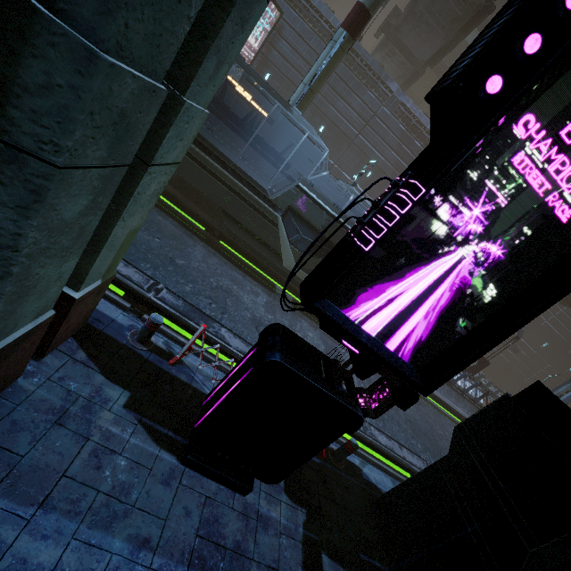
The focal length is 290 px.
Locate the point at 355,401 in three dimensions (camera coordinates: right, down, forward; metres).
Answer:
(0.86, 1.43, 3.53)

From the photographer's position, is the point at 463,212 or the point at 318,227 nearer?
the point at 463,212

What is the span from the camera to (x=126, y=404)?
3984 millimetres

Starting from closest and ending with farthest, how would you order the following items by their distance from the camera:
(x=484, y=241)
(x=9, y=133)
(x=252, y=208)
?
(x=9, y=133) < (x=484, y=241) < (x=252, y=208)

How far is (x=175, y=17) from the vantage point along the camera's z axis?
1726 mm

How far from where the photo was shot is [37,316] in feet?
8.89

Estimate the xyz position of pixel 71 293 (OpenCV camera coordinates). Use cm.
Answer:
(-241, 10, 322)

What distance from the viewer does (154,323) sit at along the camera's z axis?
15.4 feet

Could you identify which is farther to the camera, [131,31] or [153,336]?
[153,336]

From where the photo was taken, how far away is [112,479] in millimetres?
3268

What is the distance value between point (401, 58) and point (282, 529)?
3641 centimetres

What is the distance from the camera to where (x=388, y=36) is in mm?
25438

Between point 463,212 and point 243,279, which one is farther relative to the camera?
point 243,279

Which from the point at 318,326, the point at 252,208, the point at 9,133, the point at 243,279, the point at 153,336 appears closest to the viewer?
the point at 9,133

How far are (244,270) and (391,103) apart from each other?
22.3 metres

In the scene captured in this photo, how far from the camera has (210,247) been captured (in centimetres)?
1232

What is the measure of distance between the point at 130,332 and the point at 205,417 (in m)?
2.26

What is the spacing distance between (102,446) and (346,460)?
4.86 metres

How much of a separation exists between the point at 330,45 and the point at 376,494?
1631cm

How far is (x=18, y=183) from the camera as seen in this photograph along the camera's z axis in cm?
160

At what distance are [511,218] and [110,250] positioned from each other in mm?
4121

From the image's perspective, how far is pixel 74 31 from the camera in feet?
4.42

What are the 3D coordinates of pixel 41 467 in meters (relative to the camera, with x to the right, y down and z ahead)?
(-2.52, 1.88, 2.95)
